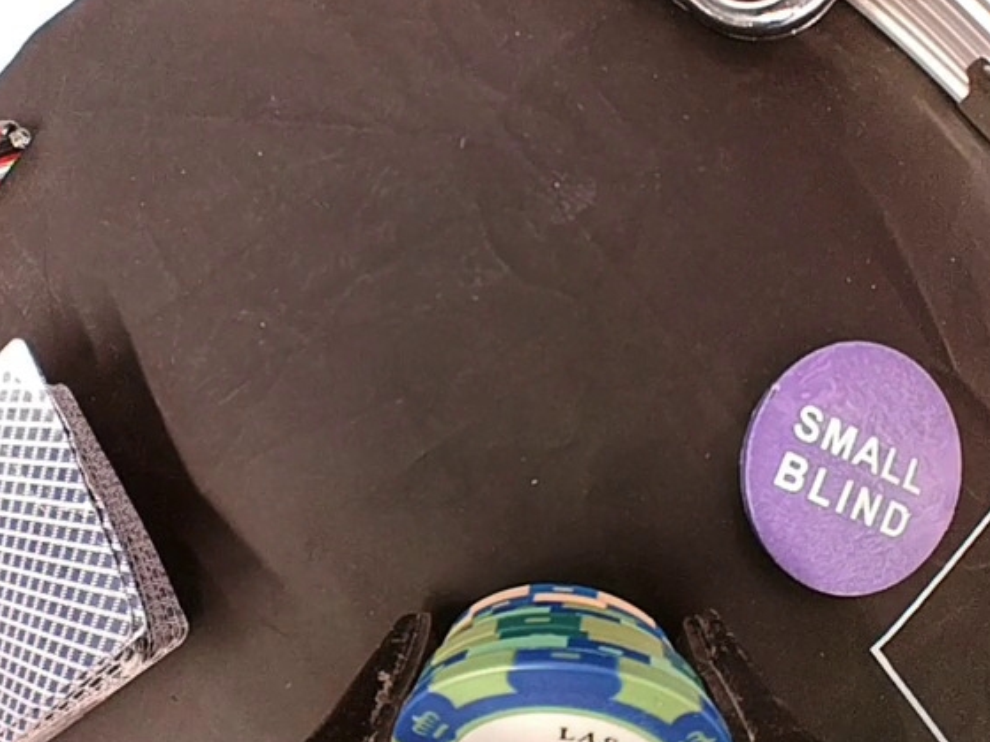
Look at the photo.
The purple disc is positioned to the gripper's right.
Measured along the approach axis, the fingertips are short of the purple disc by 1.8cm.
For pointing at the purple disc, the required shift in the wrist image is up.
